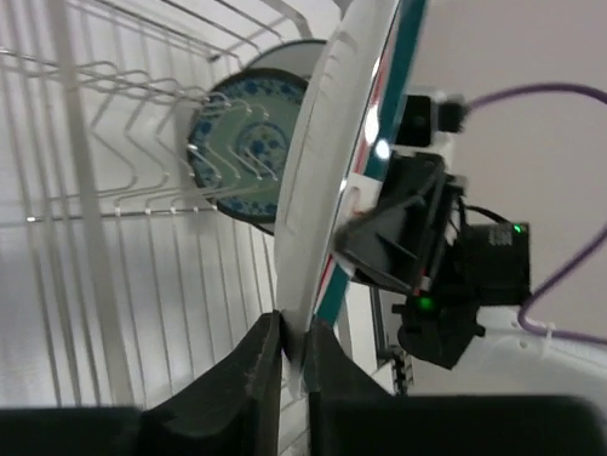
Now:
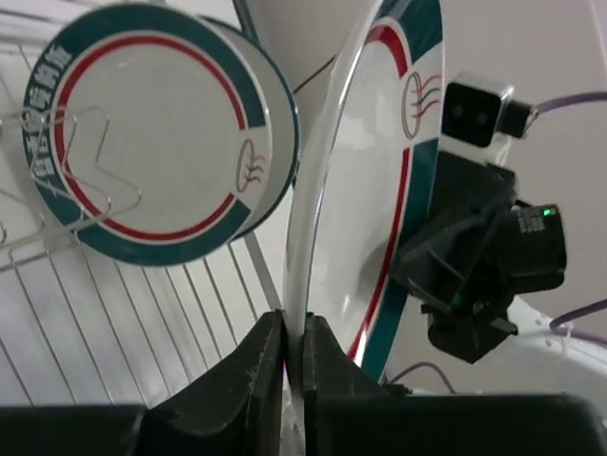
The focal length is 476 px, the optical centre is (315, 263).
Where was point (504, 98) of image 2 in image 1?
moved
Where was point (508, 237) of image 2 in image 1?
moved
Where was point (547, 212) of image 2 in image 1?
moved
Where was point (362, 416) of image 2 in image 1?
on the gripper
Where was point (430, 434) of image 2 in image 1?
on the gripper
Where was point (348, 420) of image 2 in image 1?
on the gripper
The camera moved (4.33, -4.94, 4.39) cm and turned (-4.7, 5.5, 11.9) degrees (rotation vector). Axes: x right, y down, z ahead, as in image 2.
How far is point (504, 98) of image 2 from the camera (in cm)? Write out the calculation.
Match in image 1: it moved, so can't triangulate
Depth by eye ≈ 31.7 cm
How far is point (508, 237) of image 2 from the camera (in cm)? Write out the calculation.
Match in image 1: it moved, so can't triangulate
Depth by eye ≈ 36.6 cm
